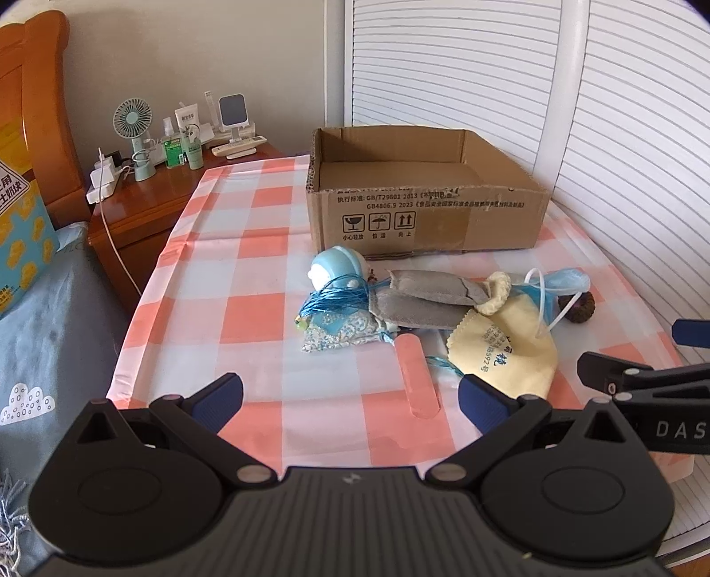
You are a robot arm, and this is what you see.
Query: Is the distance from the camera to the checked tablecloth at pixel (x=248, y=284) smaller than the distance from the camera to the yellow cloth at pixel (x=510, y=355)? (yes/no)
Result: no
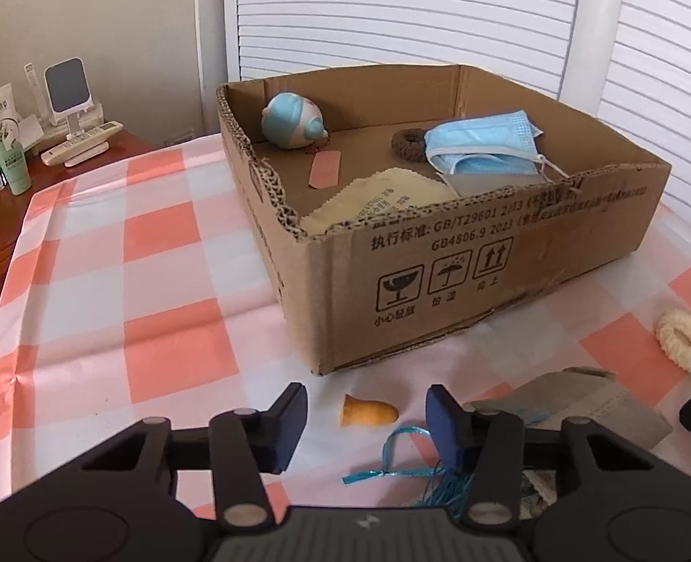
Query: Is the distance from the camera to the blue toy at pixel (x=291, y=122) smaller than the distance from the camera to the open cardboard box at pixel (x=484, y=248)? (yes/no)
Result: no
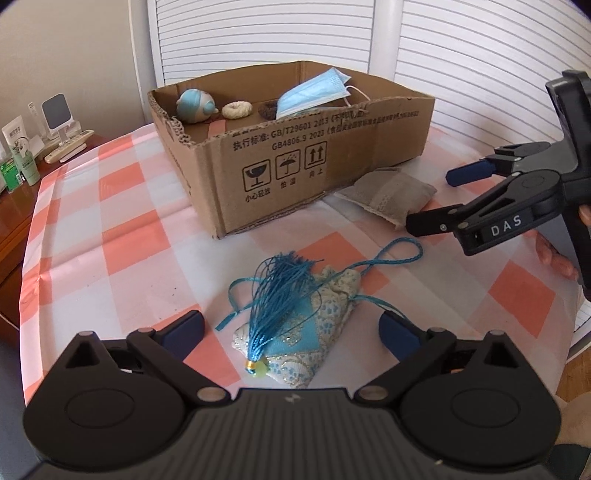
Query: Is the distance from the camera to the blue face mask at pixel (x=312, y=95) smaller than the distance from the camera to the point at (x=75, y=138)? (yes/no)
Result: yes
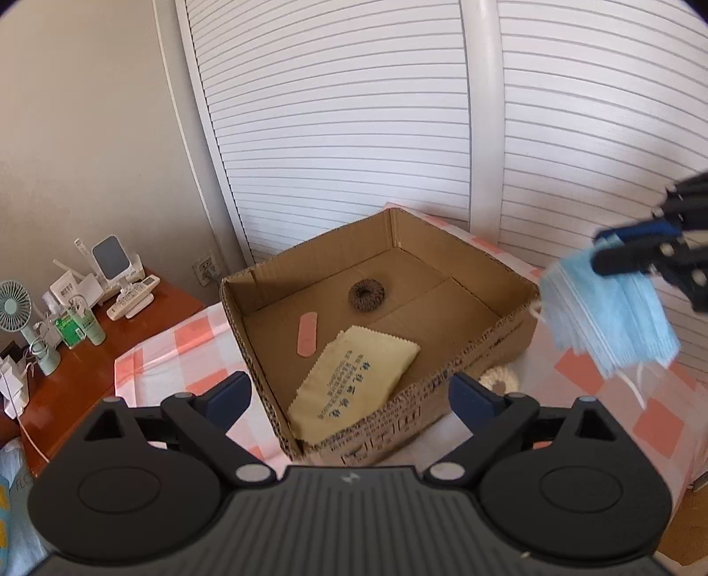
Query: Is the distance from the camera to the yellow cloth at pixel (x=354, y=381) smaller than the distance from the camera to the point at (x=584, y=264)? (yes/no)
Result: no
